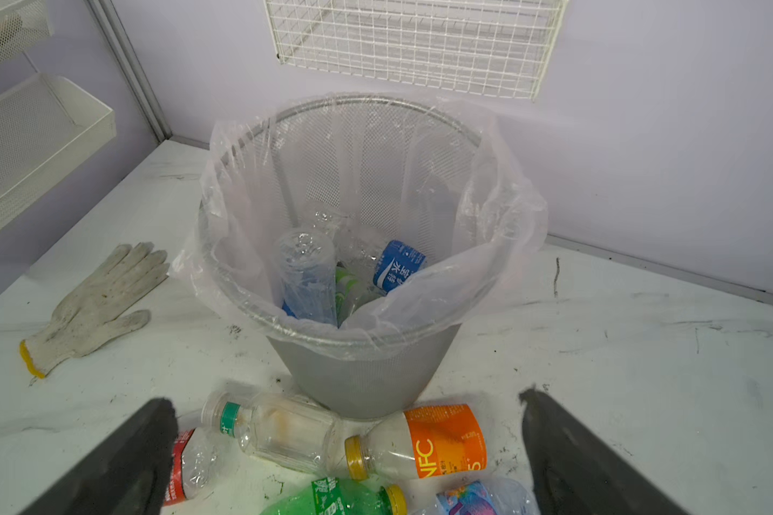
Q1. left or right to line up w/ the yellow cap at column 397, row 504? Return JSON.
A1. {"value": "right"}

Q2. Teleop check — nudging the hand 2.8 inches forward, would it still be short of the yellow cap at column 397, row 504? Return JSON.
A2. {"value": true}

